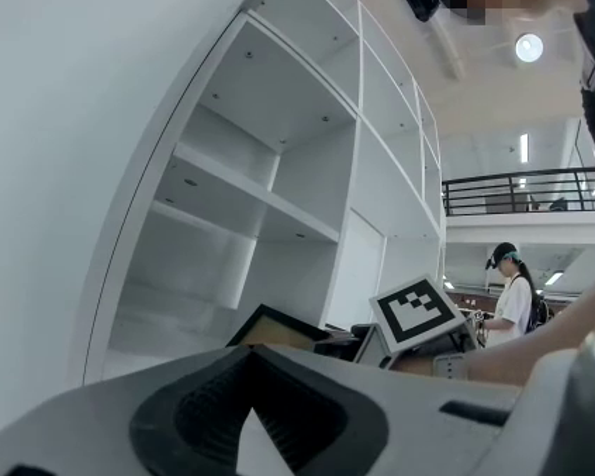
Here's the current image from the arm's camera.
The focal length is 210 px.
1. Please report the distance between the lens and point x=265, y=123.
Depth: 44.1 centimeters.
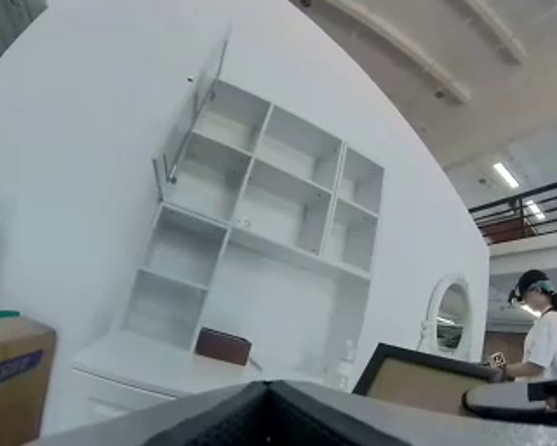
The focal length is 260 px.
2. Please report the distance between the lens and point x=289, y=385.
Depth: 9.6 centimeters.
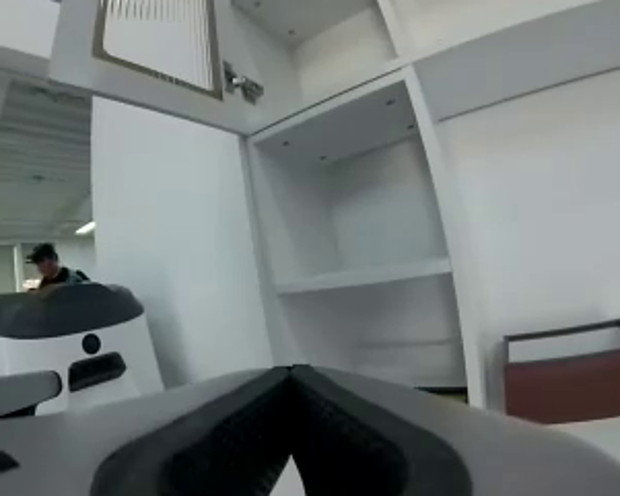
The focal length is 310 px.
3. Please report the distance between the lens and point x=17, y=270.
Depth: 427.7 centimeters.
